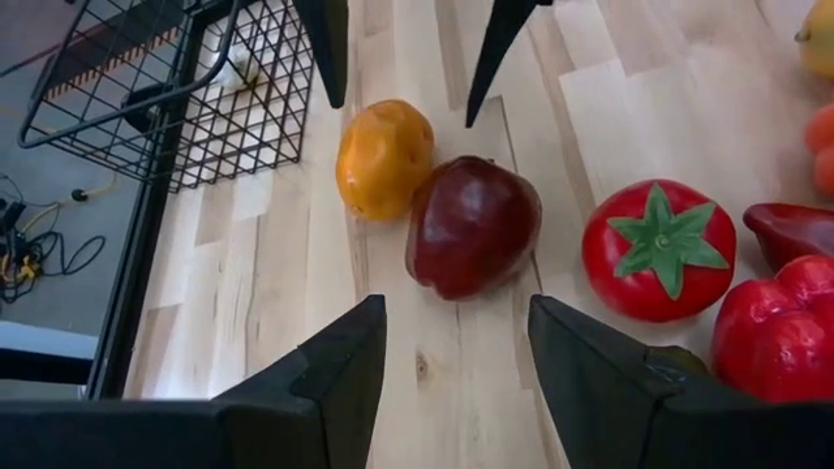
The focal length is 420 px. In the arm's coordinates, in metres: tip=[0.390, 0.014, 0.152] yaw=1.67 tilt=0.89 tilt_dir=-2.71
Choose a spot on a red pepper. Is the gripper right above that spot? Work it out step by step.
Red pepper: pixel (791, 228)
Spot straight below the gripper: (542, 390)
Error right in the picture ≈ 0.128 m
Error up in the picture ≈ 0.062 m
Picture right, in the arm's axes = (cos(yaw), sin(yaw)) = (cos(1.67), sin(1.67)) = (-0.099, 0.995)
Picture up, in the arm's axes = (-sin(yaw), cos(yaw)) = (-0.995, -0.099)
Move = error right × picture right + error up × picture up = 0.128 × (-0.099, 0.995) + 0.062 × (-0.995, -0.099) = (-0.074, 0.121) m
Target = tip + move = (0.390, 0.014) + (-0.074, 0.121) = (0.316, 0.135) m
Distance to move = √((-0.074)² + 0.121²) = 0.142 m
Lined up (within 0.02 m)? 0.142 ≥ 0.02, so no
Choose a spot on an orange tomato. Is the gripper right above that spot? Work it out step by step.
Orange tomato: pixel (383, 164)
Spot straight below the gripper: (542, 390)
Error right in the picture ≈ -0.075 m
Error up in the picture ≈ 0.137 m
Picture right, in the arm's axes = (cos(yaw), sin(yaw)) = (cos(1.67), sin(1.67)) = (-0.099, 0.995)
Picture up, in the arm's axes = (-sin(yaw), cos(yaw)) = (-0.995, -0.099)
Move = error right × picture right + error up × picture up = -0.075 × (-0.099, 0.995) + 0.137 × (-0.995, -0.099) = (-0.129, -0.088) m
Target = tip + move = (0.390, 0.014) + (-0.129, -0.088) = (0.261, -0.074) m
Distance to move = √((-0.129)² + (-0.088)²) = 0.156 m
Lined up (within 0.02 m)? 0.156 ≥ 0.02, so no
